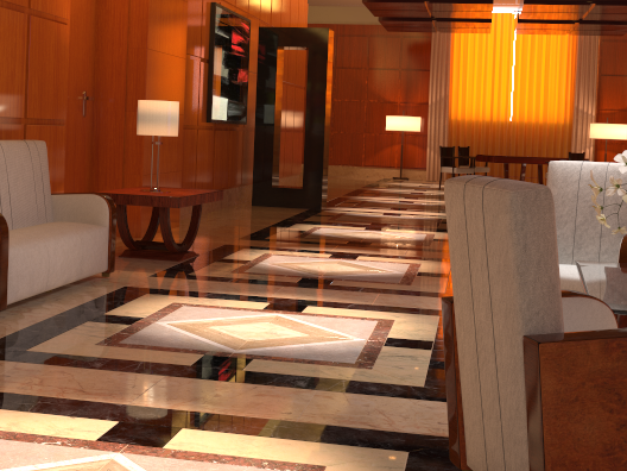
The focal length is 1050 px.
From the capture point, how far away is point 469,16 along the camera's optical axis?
62.7 ft

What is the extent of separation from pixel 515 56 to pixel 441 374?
835 inches

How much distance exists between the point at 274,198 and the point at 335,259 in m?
5.75

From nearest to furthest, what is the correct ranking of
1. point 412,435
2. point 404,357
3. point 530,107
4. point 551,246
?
point 551,246 < point 412,435 < point 404,357 < point 530,107

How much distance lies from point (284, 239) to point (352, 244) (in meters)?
0.67

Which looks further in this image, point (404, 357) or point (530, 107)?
point (530, 107)

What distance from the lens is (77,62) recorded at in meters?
9.41

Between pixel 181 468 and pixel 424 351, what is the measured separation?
2233 mm

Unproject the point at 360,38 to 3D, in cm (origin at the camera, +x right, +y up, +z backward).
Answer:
(116, 483, -2573)

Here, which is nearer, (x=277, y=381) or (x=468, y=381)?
(x=468, y=381)

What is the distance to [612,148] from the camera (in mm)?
25058

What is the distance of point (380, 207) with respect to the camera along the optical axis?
50.9 feet

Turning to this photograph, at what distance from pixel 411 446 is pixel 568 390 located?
3.63 ft

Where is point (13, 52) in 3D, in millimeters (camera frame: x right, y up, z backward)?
(-2116, 1283, -7249)

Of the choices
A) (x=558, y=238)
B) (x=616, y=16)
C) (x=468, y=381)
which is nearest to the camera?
(x=468, y=381)

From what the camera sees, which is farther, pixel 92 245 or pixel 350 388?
pixel 92 245

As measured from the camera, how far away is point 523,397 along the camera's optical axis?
2.85 m

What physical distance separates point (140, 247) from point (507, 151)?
18.0 metres

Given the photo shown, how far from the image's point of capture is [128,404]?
406 cm

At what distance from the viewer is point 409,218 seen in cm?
1378

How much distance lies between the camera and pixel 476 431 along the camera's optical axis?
3.25 metres

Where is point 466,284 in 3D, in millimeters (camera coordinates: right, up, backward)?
(451, -144, -3176)

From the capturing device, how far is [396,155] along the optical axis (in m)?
25.9
